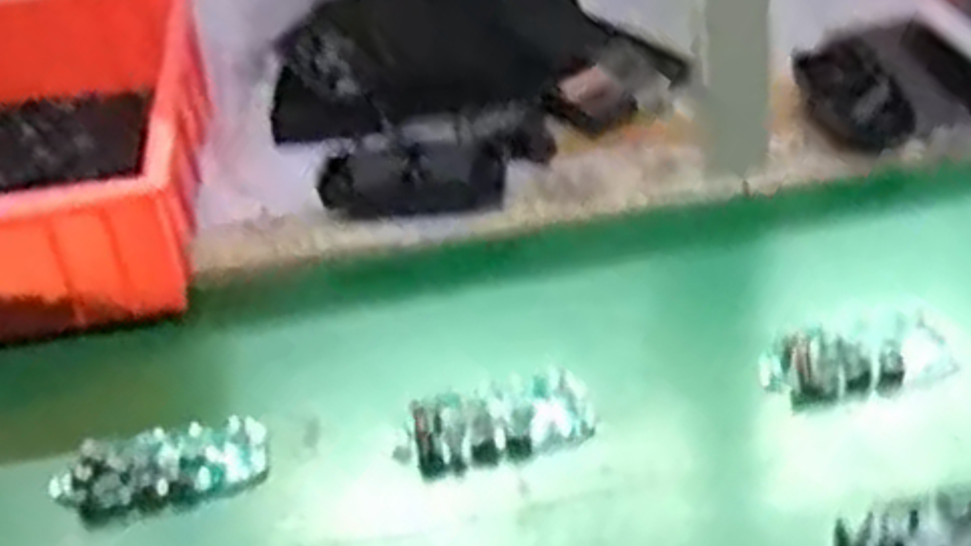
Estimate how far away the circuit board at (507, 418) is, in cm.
67.0
